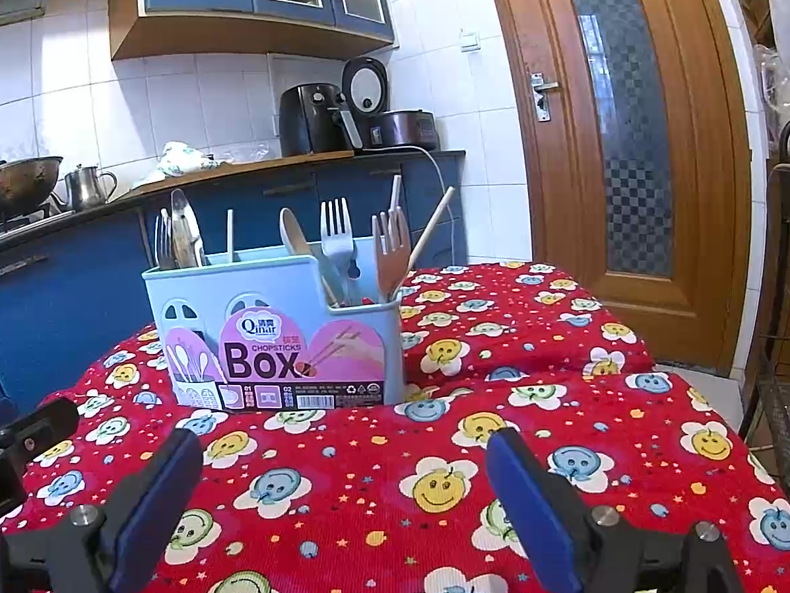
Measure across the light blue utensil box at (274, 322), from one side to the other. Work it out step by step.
Real size ≈ 12.8 cm
Edges: (267, 247), (284, 410)
Apparent size = √((284 - 267)² + (410 - 247)²) = 164 px
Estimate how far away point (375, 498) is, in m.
0.186
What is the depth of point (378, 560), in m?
0.150
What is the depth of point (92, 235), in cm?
64.0
